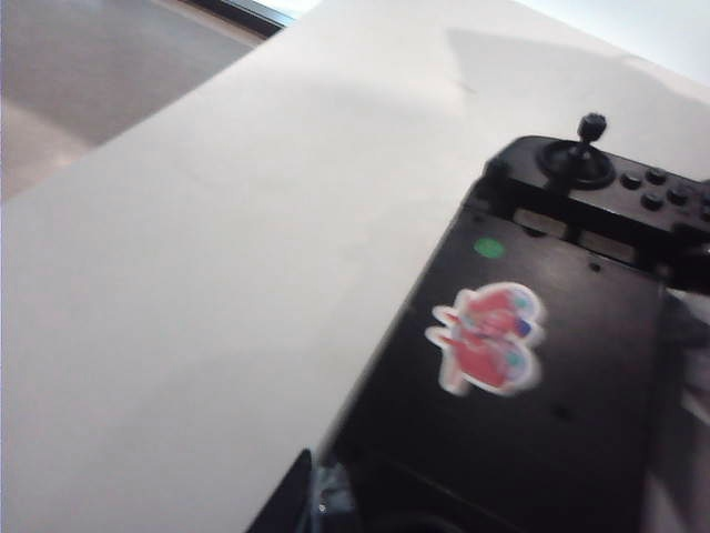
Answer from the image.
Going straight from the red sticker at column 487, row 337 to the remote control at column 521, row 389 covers 0.7 in.
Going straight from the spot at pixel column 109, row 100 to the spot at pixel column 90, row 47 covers 10.1 in.
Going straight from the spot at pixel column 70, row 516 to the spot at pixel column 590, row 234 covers 7.7 in.
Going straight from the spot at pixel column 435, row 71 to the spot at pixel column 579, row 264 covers 7.3 in.
